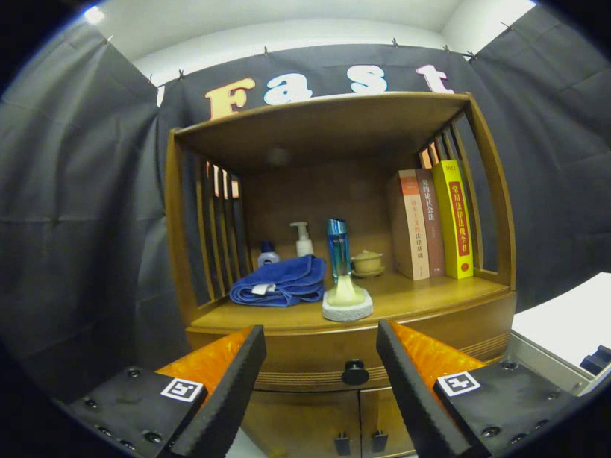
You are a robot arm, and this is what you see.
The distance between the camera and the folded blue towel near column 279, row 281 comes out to 19.2 in.
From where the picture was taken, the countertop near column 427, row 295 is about 15.2 in away.
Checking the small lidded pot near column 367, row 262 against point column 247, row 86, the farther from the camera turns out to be point column 247, row 86.
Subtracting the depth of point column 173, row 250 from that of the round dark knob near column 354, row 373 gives -3.9 in.
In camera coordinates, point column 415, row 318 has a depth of 12.4 in.
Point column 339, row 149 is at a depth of 24.9 in.
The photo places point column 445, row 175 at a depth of 17.8 in.
